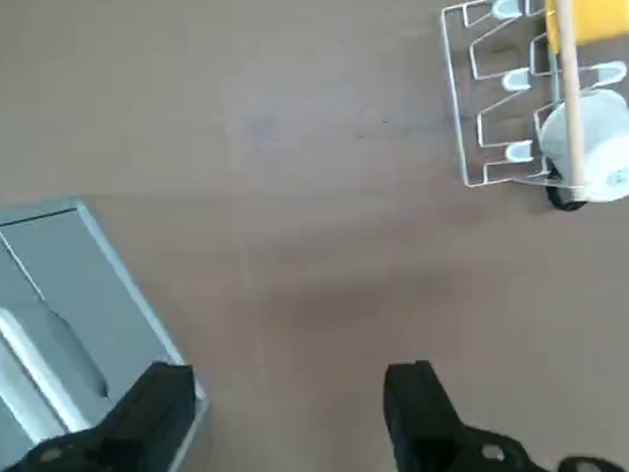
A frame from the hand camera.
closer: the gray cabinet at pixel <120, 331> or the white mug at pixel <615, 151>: The white mug.
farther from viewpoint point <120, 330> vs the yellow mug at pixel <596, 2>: Point <120, 330>.
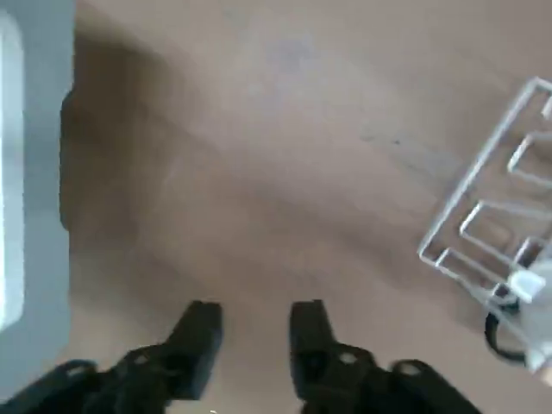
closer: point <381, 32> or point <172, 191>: Point <381, 32>.
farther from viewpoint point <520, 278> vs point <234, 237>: Point <234, 237>.
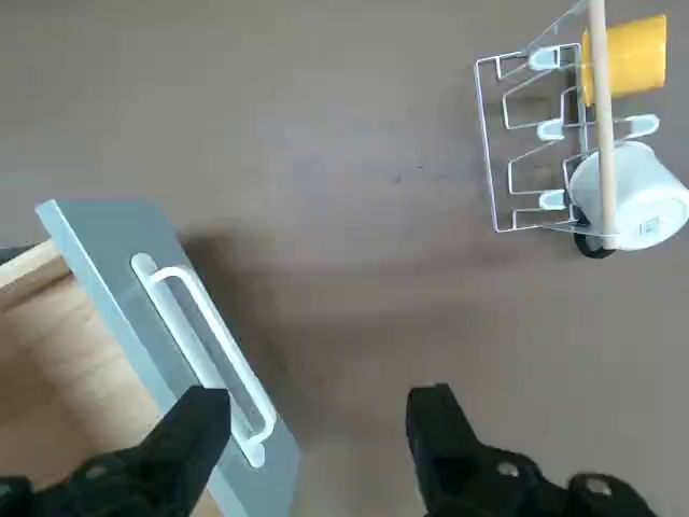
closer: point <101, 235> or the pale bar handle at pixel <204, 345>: Point <101, 235>.
